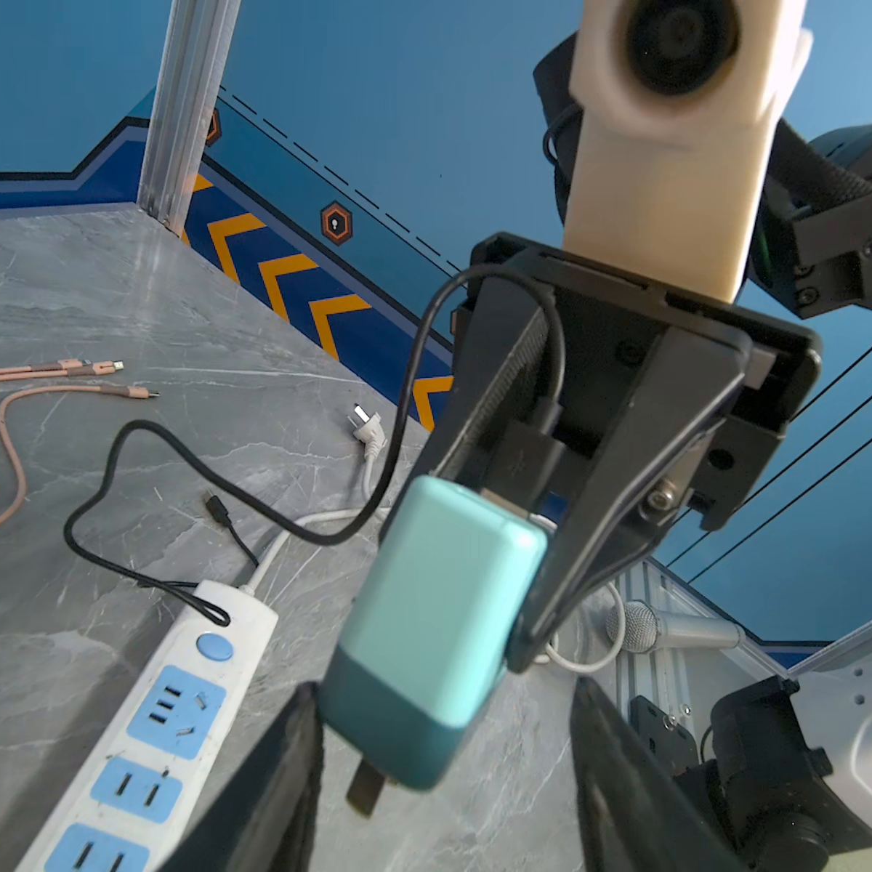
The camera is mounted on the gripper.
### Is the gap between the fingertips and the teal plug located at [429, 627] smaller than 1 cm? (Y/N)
N

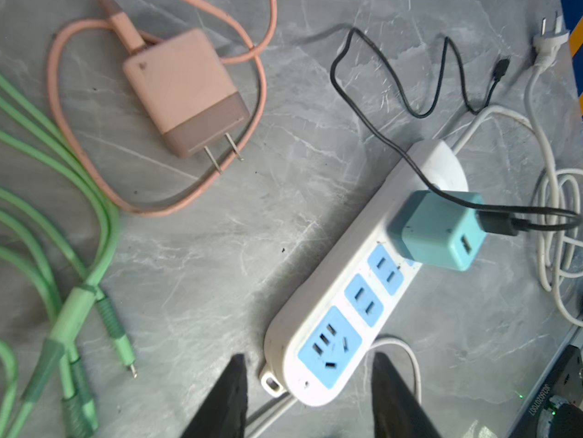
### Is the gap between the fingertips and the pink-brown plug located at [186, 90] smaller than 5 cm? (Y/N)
N

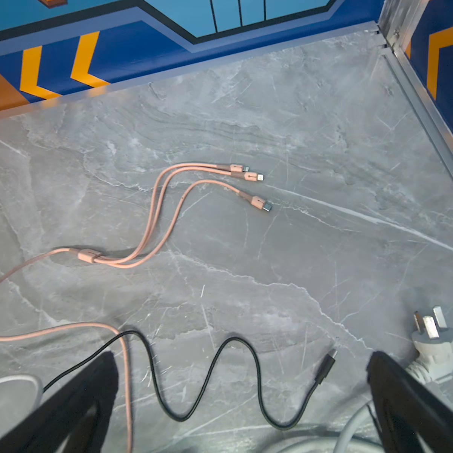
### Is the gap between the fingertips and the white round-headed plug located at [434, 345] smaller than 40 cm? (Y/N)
Y

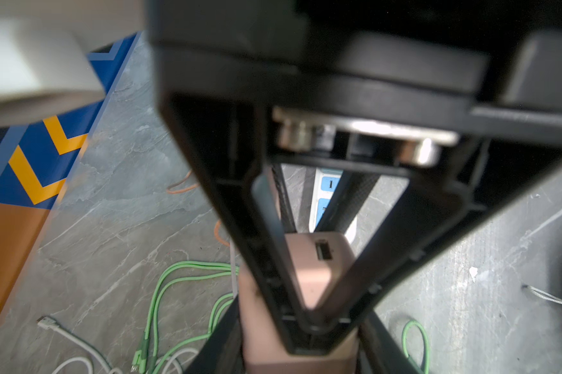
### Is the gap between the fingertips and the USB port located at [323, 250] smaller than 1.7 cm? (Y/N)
N

